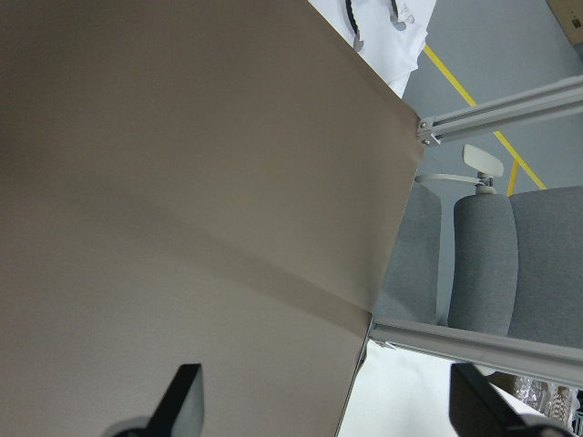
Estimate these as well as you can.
Operator: How far would I have to move to get from the grey chair located at (510, 264) to point (335, 177) in a straight line?
A: 208.3 centimeters
B: 148.7 centimeters
C: 106.1 centimeters
D: 75.8 centimeters
Robot: D: 75.8 centimeters
Operator: How far from point (298, 422) is point (11, 92)?
A: 42.6 centimeters
B: 85.4 centimeters
C: 171.4 centimeters
D: 343.9 centimeters
Robot: A: 42.6 centimeters
Operator: Range to the grey chair located at (510, 264)?
A: 180.0 centimeters
B: 108.1 centimeters
Robot: B: 108.1 centimeters
Operator: What's farther from the viewpoint: point (34, 259) or point (299, 289)?
A: point (34, 259)
B: point (299, 289)
Robot: B: point (299, 289)
Operator: Can you estimate how far point (34, 259) is from point (344, 55)?
A: 24.8 centimeters
B: 7.5 centimeters
C: 13.6 centimeters
D: 45.0 centimeters
Robot: D: 45.0 centimeters
Operator: What distance is point (298, 422) from the camera at?
A: 82.8 centimeters
B: 47.0 centimeters
Robot: B: 47.0 centimeters
